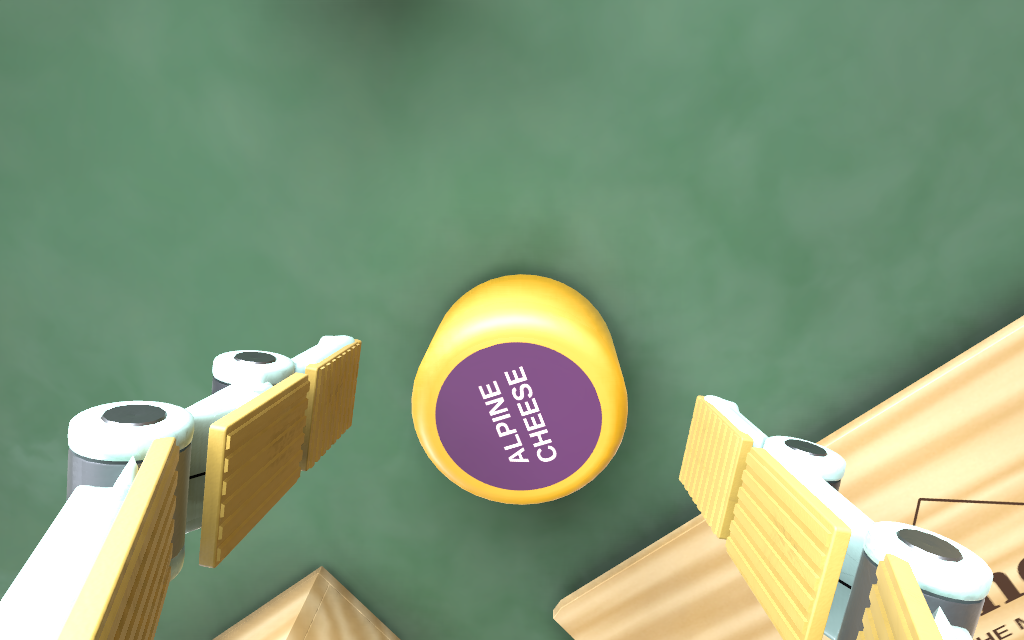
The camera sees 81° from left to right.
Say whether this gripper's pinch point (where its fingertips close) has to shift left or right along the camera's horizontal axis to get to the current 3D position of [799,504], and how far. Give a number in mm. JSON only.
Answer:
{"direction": "right", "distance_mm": 62}

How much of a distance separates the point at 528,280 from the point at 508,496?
0.297 ft

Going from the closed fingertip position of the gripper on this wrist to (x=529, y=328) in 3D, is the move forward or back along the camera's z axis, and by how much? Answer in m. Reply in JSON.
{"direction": "forward", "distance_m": 0.021}

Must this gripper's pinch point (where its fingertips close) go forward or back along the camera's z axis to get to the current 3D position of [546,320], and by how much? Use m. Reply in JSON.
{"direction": "forward", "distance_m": 0.022}

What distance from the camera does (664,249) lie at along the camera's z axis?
0.27m

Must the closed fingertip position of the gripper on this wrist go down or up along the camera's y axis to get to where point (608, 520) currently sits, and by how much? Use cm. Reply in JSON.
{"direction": "down", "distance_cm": 7.1}

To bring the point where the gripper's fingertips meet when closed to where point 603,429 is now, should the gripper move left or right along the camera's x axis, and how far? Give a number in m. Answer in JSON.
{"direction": "right", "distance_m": 0.032}

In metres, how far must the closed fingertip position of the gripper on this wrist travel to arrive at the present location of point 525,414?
0.03

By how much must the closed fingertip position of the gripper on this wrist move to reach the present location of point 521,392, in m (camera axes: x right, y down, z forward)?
(0.000, -0.008, 0.029)

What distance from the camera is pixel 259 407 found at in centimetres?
13.5

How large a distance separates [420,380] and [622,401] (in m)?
0.08

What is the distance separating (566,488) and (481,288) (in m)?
0.09

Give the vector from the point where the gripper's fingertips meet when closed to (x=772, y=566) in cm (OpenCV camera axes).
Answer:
(5.9, 2.4, -5.4)

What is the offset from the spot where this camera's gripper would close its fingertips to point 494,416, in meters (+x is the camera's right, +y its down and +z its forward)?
(-0.010, 0.002, 0.033)

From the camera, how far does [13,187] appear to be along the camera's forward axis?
0.27m

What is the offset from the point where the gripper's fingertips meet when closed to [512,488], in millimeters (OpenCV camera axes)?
(-3, 33, 43)

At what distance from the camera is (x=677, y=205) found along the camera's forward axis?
0.856ft

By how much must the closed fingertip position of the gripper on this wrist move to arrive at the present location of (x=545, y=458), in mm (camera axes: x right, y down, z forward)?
(10, 19, 38)

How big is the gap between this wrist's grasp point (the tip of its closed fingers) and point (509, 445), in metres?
0.04

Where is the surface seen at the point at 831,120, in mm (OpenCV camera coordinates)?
(132, -82, 246)
